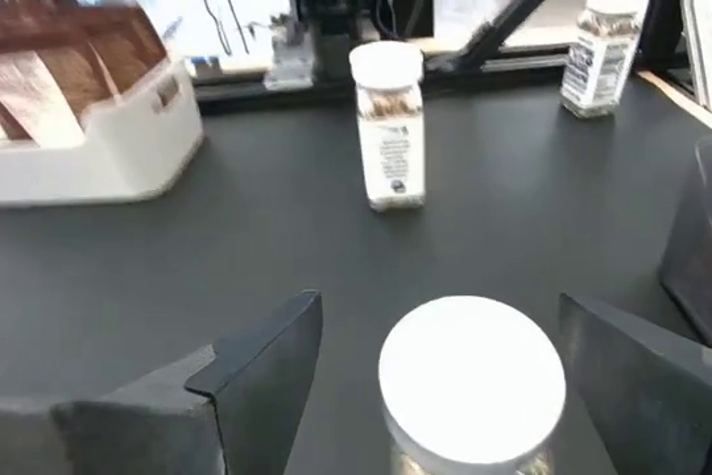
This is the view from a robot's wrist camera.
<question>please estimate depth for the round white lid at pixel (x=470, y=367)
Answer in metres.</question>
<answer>0.106 meters</answer>
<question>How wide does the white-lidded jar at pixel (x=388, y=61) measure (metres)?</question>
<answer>0.042 meters</answer>
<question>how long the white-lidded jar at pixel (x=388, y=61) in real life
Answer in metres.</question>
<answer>0.111 meters</answer>
